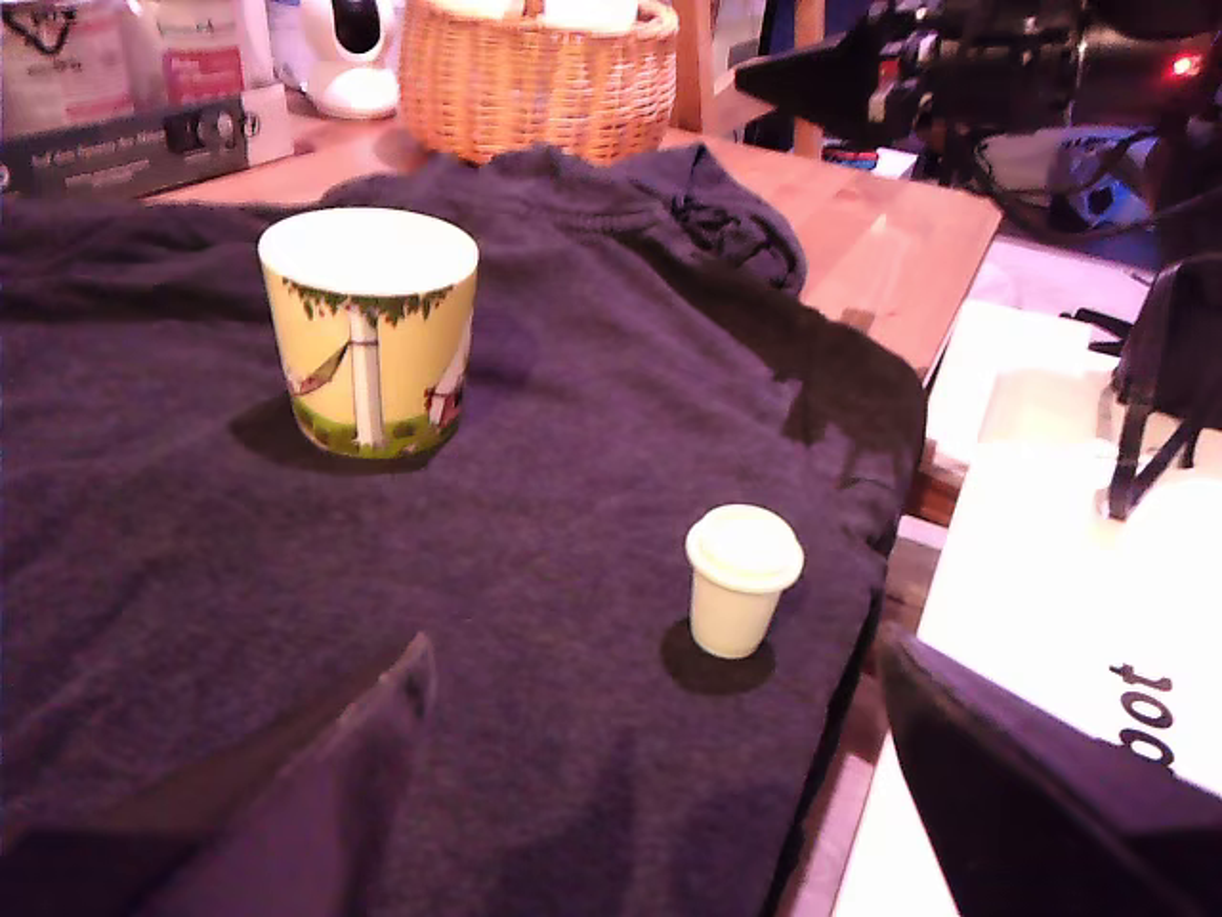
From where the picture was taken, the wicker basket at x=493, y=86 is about 63.7cm away.
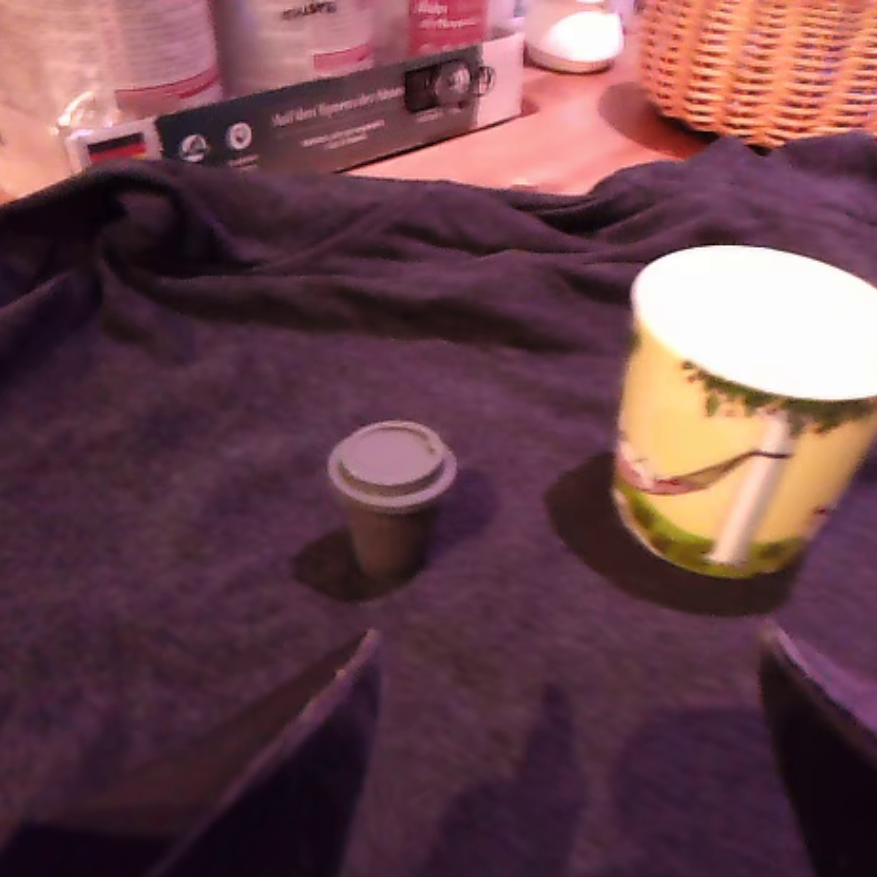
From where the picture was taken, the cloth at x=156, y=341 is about 34.3cm away.
